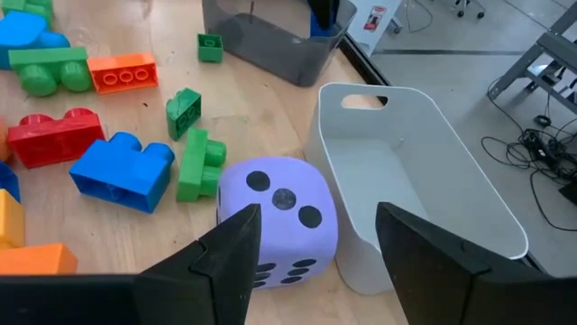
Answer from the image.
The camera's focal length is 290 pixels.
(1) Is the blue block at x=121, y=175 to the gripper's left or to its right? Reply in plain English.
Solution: The side of the gripper that the blue block at x=121, y=175 is on is the left.
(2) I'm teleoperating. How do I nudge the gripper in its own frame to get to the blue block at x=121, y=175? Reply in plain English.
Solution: Using the gripper's own axes, the move from the fingertips to the blue block at x=121, y=175 is 0.147 meters to the left, 0.036 meters down and 0.121 meters forward.
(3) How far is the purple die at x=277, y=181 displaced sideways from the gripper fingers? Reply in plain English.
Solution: Lining my fingers up with the purple die takes a sideways move of 0.020 meters to the left.
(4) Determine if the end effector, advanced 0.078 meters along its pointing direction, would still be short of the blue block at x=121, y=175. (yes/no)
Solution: Yes.
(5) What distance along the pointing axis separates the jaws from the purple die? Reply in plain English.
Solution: Looking down the gripper's axis, the fingertips are behind the purple die by 0.098 meters.
